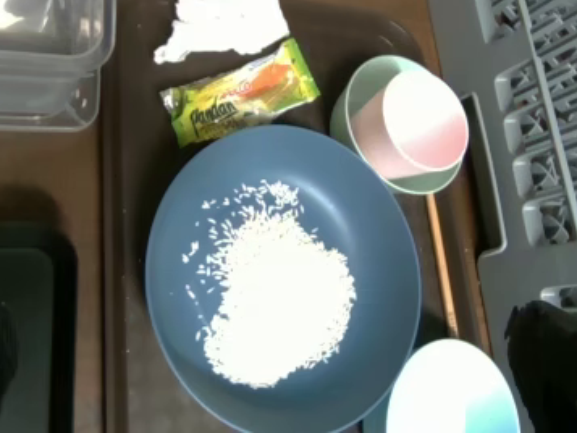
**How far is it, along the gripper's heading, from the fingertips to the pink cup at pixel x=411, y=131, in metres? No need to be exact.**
The pink cup at pixel x=411, y=131 is 0.28 m ahead.

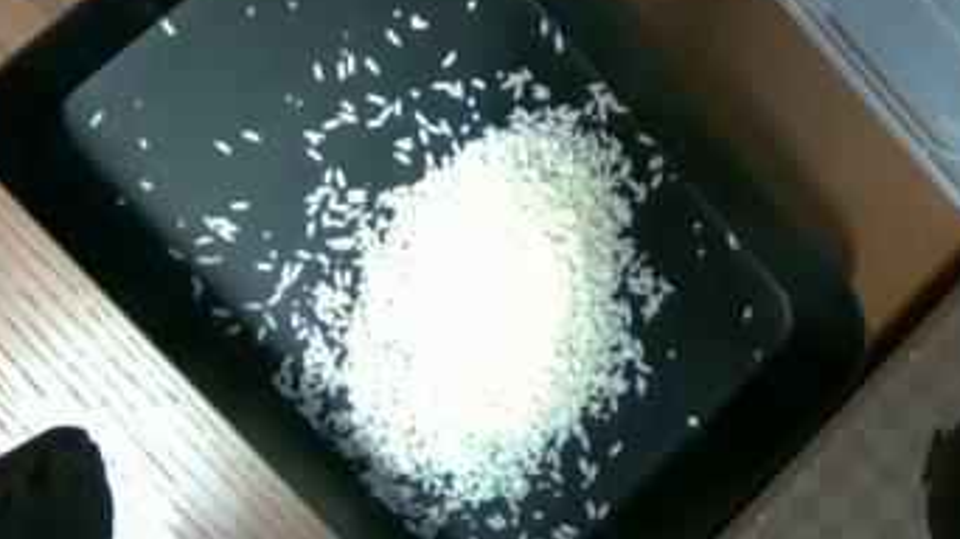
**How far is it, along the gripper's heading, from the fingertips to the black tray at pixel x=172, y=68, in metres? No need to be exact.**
The black tray at pixel x=172, y=68 is 0.23 m ahead.

